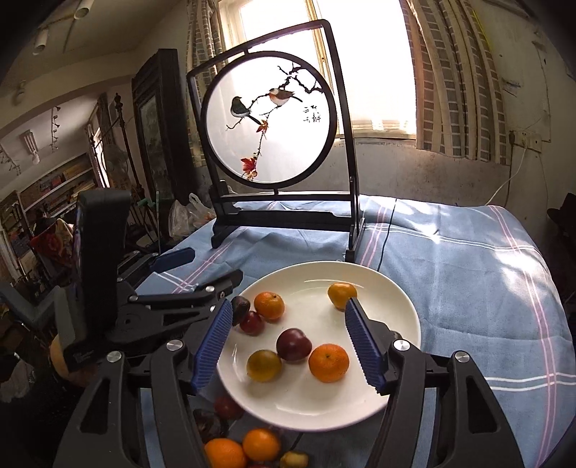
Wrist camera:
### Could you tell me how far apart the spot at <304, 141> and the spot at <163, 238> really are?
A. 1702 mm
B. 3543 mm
A. 1702 mm

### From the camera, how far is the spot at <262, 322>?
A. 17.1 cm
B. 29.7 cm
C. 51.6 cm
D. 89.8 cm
B. 29.7 cm

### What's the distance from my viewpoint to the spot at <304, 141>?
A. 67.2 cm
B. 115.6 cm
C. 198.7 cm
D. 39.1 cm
D. 39.1 cm

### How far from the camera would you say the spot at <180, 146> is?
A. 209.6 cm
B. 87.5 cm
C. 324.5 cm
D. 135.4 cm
D. 135.4 cm

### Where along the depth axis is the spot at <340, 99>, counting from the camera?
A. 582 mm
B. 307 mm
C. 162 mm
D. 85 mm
B. 307 mm

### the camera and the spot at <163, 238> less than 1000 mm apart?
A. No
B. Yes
A. No

